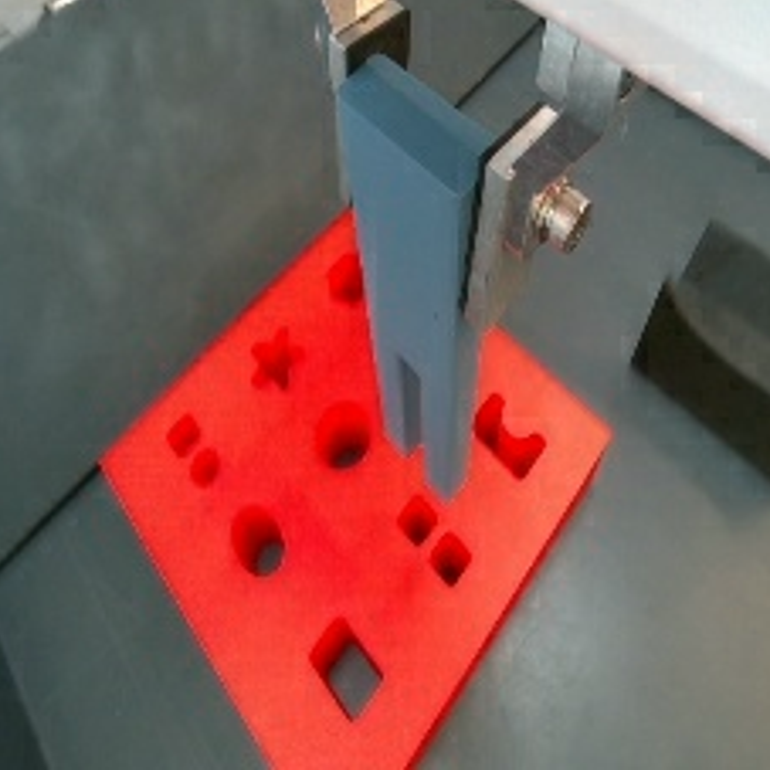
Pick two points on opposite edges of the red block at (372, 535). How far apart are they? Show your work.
Real span ~ 22.7 cm
Opposite edges: (192, 371), (486, 638)
Span in pixels = sqrt((486 - 192)**2 + (638 - 371)**2) = 397 px
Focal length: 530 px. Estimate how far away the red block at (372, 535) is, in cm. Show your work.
Depth = focal length * real span / span in pixels = 530 * 22.7 / 397 = 30.3 cm
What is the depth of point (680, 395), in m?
0.374
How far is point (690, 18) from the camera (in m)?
0.065
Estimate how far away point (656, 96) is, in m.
0.526
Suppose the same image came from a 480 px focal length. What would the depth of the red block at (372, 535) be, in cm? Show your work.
Depth = focal length * real span / span in pixels = 480 * 22.7 / 397 = 27.4 cm
